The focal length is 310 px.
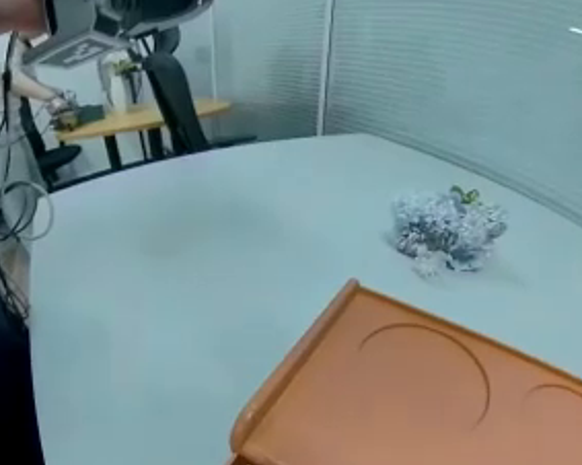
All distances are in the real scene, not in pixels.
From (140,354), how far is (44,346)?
0.114 meters

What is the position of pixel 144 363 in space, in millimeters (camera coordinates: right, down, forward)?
(-131, 108, 243)

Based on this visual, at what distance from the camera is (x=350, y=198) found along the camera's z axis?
0.586 m

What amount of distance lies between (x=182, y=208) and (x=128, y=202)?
0.385 ft

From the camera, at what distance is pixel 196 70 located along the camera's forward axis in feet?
7.623

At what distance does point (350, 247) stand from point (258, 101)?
66.04 inches

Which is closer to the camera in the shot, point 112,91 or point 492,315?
point 492,315

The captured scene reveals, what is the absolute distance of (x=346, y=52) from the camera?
1.237 metres

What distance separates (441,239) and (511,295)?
123 mm

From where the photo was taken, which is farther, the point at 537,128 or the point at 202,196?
the point at 537,128

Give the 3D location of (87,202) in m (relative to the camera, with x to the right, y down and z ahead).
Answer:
(-0.383, -0.074, 0.557)

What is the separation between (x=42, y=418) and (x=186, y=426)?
13.1cm

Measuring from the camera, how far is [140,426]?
18.9cm

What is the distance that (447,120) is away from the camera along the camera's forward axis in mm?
958

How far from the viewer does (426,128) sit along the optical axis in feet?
3.380

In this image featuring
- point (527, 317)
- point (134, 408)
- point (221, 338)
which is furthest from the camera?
point (527, 317)

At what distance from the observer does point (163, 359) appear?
24.8cm

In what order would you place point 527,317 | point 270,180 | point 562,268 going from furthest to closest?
point 270,180 > point 562,268 > point 527,317

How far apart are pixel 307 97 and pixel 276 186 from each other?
1061 millimetres

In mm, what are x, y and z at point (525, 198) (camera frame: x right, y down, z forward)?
(631, -129, 750)

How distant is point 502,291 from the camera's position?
36.2 cm

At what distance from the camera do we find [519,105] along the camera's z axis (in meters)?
0.755

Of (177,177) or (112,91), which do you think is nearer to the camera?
(177,177)
